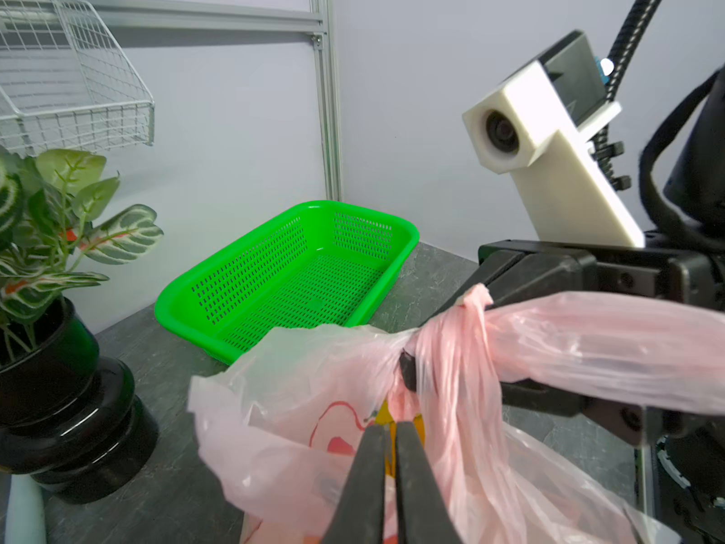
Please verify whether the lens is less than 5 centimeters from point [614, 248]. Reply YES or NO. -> NO
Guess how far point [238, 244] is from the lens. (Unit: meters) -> Roughly 0.515 meters from the viewpoint.
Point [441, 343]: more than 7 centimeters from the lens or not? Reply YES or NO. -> YES
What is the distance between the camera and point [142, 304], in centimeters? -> Roughly 58.1 centimeters from the viewpoint.
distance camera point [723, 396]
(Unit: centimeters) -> It's 7.1 centimeters away.
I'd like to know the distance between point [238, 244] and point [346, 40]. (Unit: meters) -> Straight line: 0.491 meters.
